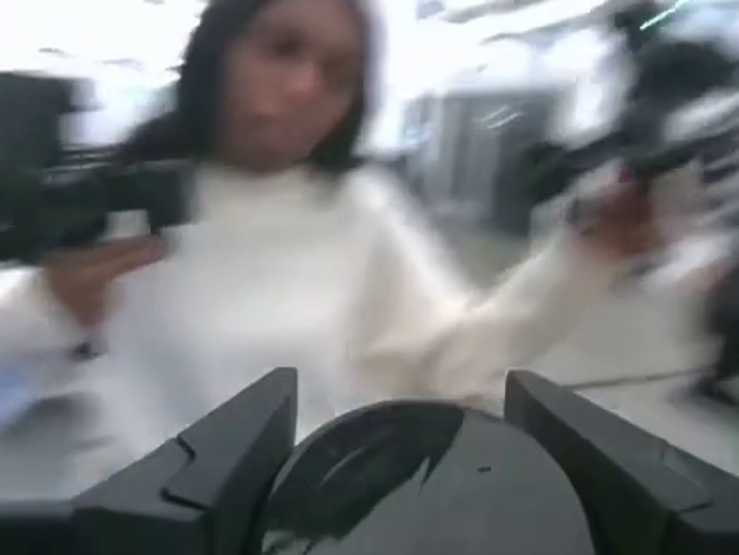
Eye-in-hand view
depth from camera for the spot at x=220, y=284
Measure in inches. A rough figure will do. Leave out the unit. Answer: 23
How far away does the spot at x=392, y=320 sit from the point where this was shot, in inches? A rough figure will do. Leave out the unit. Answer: 24
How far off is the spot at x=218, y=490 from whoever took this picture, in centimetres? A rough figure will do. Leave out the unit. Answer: 6
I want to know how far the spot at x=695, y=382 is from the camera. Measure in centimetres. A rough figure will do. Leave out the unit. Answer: 75
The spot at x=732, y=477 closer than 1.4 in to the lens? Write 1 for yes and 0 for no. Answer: 0
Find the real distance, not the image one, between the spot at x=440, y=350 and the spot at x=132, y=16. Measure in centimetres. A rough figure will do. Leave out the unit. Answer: 228
